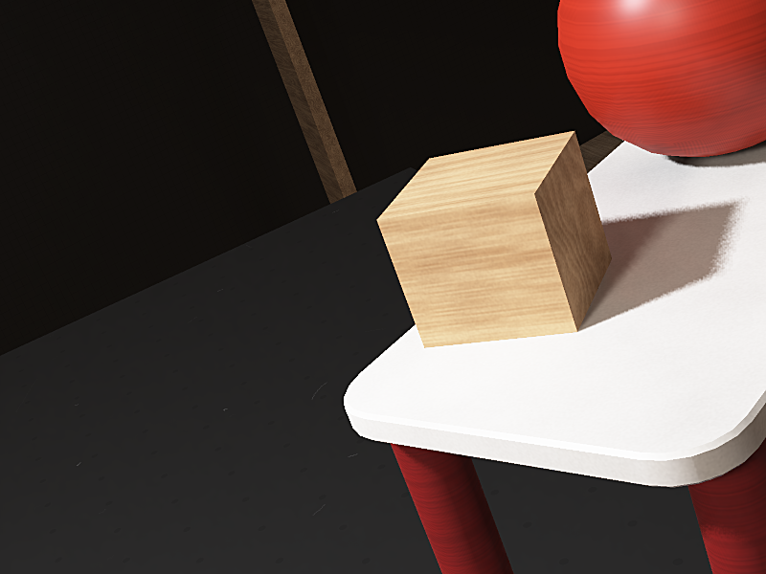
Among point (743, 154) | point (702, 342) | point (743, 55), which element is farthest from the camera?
point (743, 154)

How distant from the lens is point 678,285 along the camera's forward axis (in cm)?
28.0

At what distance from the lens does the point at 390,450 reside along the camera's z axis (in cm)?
73.1

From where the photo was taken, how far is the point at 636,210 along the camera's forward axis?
327 millimetres

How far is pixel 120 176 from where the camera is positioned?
2.959 m

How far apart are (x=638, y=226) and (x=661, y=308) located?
49 mm

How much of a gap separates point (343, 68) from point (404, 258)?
2985 mm

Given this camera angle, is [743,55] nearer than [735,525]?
No

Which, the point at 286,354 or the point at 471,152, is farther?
the point at 286,354

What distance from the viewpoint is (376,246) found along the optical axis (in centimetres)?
104.9

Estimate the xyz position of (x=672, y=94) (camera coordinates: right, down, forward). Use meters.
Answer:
(0.075, -0.050, 0.310)

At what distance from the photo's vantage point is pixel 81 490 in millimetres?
822

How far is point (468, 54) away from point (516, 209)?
10.518ft

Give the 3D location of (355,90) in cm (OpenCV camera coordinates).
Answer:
(-7.4, -53.5, 324.1)

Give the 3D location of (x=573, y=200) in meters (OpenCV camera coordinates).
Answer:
(0.045, -0.021, 0.285)

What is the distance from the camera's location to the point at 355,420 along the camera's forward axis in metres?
0.280

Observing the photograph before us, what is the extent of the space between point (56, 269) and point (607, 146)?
1.653 metres

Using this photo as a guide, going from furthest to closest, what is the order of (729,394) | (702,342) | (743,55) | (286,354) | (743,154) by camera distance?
1. (286,354)
2. (743,154)
3. (743,55)
4. (702,342)
5. (729,394)

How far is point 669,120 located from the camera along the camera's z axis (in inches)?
12.43

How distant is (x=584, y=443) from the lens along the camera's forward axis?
0.235 meters

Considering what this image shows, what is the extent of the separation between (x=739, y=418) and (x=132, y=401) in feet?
2.471

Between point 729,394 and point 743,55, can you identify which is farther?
point 743,55

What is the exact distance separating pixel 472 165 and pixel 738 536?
10.9 centimetres
